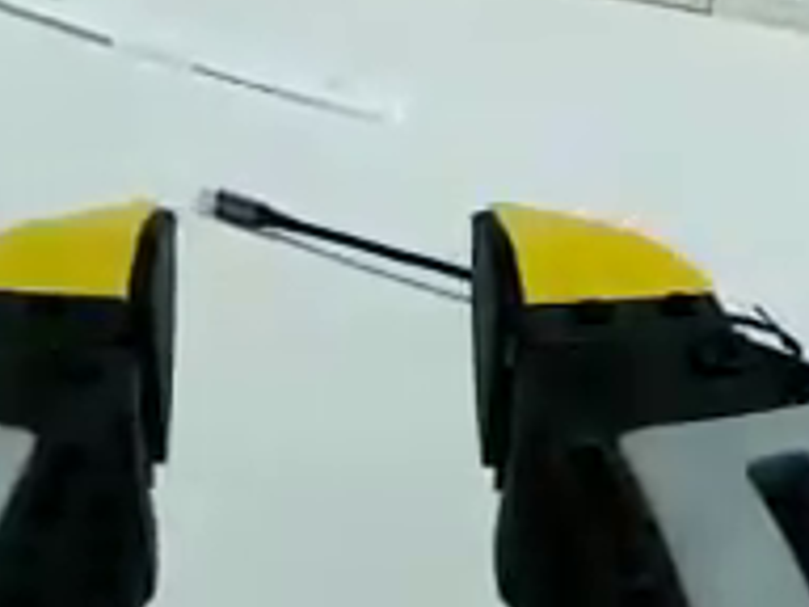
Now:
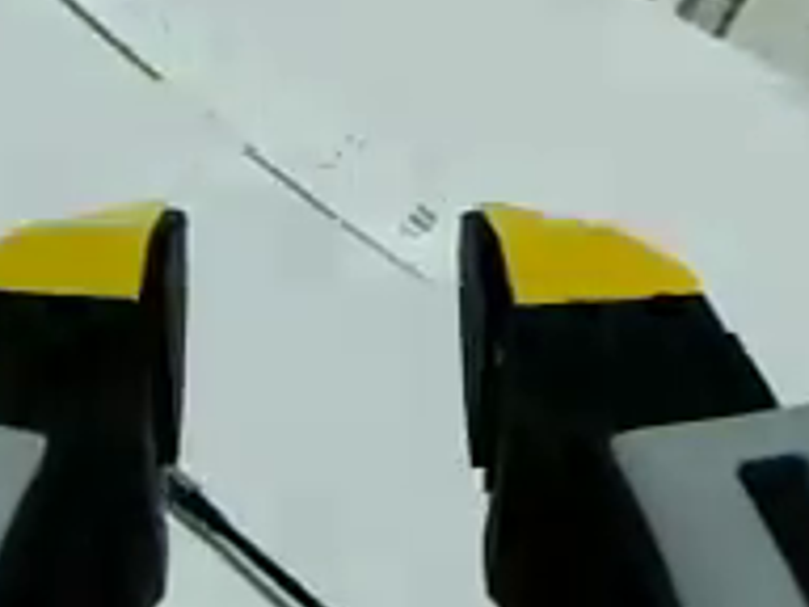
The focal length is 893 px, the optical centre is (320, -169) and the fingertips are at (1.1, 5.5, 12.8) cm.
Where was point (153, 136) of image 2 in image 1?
[117, 100]
